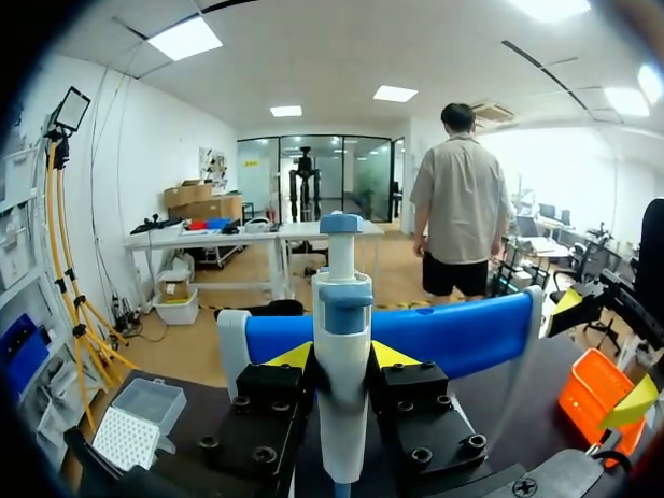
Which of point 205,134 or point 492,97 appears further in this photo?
point 205,134

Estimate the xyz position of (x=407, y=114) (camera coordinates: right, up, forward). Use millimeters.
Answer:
(1497, 2756, 3888)

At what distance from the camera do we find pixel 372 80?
2498 mm

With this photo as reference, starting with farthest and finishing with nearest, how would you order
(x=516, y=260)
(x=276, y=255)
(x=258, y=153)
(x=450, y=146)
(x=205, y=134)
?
(x=258, y=153), (x=205, y=134), (x=516, y=260), (x=276, y=255), (x=450, y=146)

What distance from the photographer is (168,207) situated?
2.408m

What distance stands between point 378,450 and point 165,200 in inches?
127.22

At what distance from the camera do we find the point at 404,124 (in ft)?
14.196

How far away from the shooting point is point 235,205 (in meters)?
3.111

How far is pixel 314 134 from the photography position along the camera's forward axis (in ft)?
17.017

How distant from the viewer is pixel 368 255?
3.467 m

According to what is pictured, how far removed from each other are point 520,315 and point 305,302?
6.954 ft

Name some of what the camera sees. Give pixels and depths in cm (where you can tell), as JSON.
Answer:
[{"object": "white gridded tip box", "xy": [123, 437]}, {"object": "pipette", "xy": [340, 313], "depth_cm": 7.9}]

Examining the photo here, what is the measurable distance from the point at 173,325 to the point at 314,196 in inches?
90.98

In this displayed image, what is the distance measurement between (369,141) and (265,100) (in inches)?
117.80

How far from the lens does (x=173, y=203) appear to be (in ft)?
7.872

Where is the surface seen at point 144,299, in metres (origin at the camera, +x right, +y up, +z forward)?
(-1.953, -0.496, 1.738)

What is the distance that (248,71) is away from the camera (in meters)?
2.062
